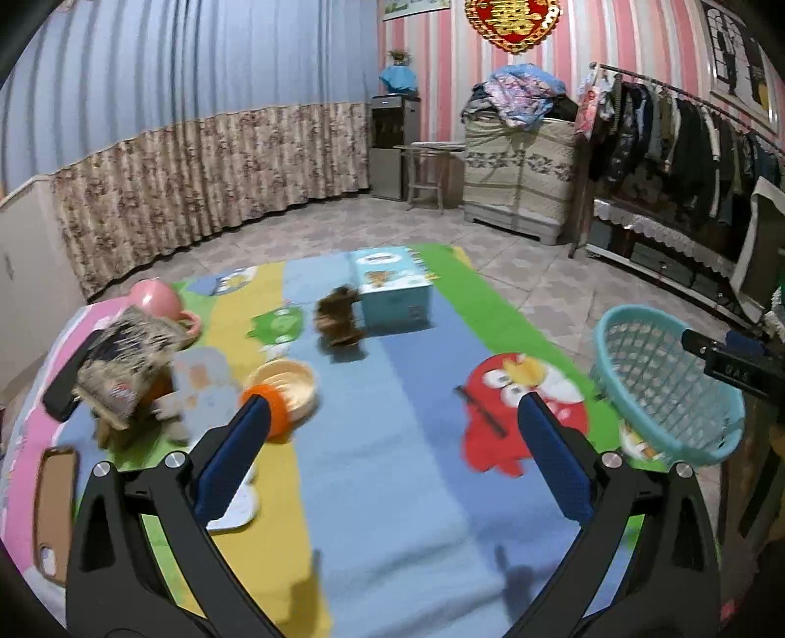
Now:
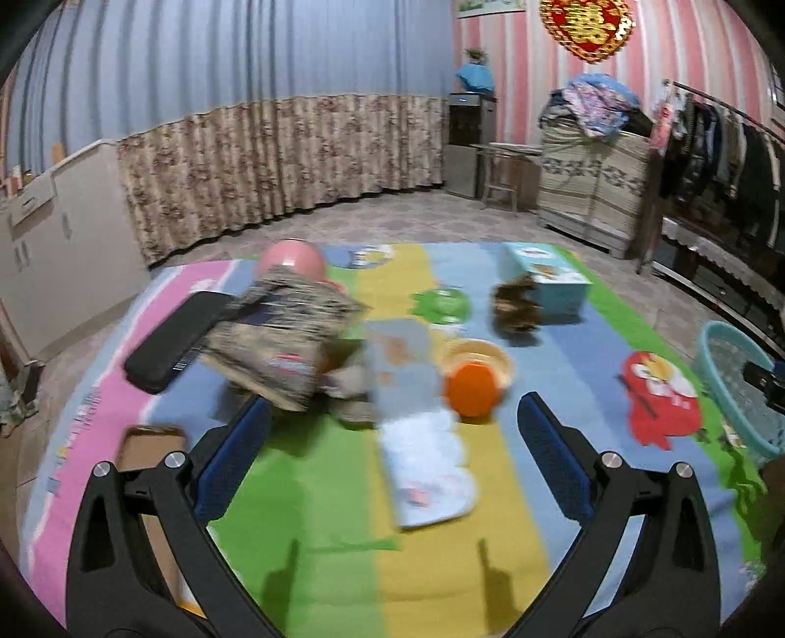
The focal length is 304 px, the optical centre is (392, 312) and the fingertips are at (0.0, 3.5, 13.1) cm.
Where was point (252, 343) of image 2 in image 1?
[102, 376]
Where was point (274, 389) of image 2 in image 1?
[111, 413]
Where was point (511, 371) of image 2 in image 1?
[316, 390]
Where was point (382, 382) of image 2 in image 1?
[188, 404]
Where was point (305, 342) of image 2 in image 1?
[134, 373]
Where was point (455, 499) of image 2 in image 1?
[234, 513]
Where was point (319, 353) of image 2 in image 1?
[142, 381]
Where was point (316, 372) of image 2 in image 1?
[137, 397]
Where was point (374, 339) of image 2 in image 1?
[181, 367]
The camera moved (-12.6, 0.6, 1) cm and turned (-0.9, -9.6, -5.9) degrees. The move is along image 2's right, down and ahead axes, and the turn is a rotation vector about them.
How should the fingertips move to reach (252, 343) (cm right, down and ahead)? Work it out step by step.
Match in image 1: (102, 376)
Lens distortion: too large to triangulate
Depth by eye ≈ 18.9 cm
Right of the camera ≈ -9.4 cm
Down from the camera ≈ 2.1 cm
From the fingertips = (right, down, depth) - fingertips = (-9.4, 2.1, 18.9) - (0.0, 3.5, 13.1) = (-9.4, -1.4, 5.8) cm
If I closed now, would that point be between the fingertips? no
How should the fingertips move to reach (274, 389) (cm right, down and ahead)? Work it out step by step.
Match in image 1: (111, 413)
Lens distortion: too large to triangulate
Depth by eye ≈ 17.3 cm
Right of the camera ≈ -7.3 cm
Down from the camera ≈ 4.7 cm
From the fingertips = (right, down, depth) - fingertips = (-7.3, 4.7, 17.3) - (0.0, 3.5, 13.1) = (-7.3, 1.2, 4.2) cm
If I closed now, would that point be between the fingertips? no
